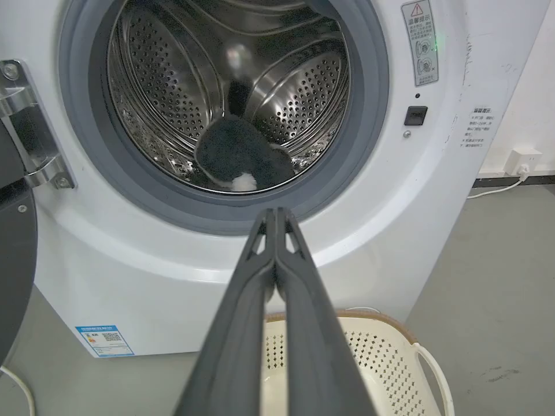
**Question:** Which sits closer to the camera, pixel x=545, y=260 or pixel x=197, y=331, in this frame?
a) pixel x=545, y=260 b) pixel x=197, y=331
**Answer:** b)

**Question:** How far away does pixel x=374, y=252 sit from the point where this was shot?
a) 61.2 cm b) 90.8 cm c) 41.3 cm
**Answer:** c)

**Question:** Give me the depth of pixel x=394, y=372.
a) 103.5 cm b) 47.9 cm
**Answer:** b)

